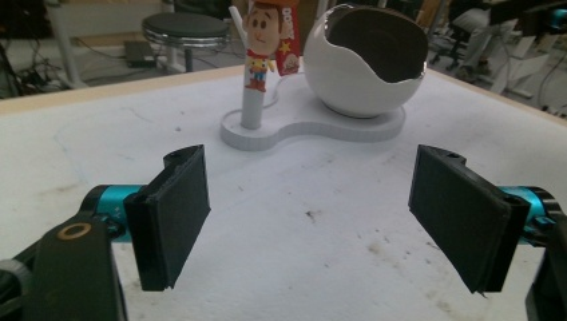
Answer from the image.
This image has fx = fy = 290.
Operator: I need to know: is the post at [252, 106] over 60 centimeters from the camera? (yes/no)
Robot: No.
Operator: From the camera, how far is point [401, 130]?
Robot: 36.1 centimeters.
Operator: Can you tell how far the stand at [321, 127] is from the camera?
Robot: 31.5 centimeters.
Operator: between point [460, 44] and point [260, 237] which is further from camera
Robot: Point [460, 44].
Operator: Compare the depth of point [550, 102] and point [55, 50]; which is closer to the camera?
Robot: Point [55, 50].
Operator: For my depth test, please say which of point [99, 163] and point [182, 137] is the farther object.
Robot: Point [182, 137].
Operator: How far do you reckon the stand at [321, 127] is from point [401, 130]?
Robot: 11.5 centimeters.
